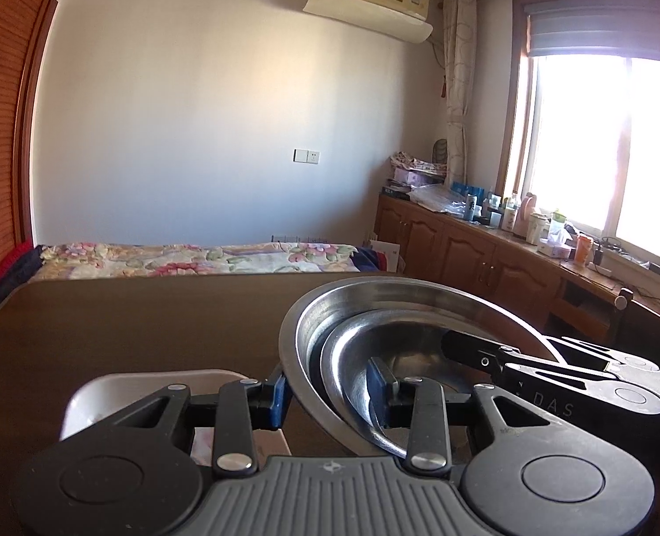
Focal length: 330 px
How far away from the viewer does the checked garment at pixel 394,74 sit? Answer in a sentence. I don't see a checked garment.
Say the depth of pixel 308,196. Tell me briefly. About 7.2 feet.
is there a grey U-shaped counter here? No
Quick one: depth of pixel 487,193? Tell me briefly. Around 6.0 feet.
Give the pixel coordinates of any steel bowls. 375,310
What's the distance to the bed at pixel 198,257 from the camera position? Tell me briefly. Roughly 4.1 feet from the viewpoint.
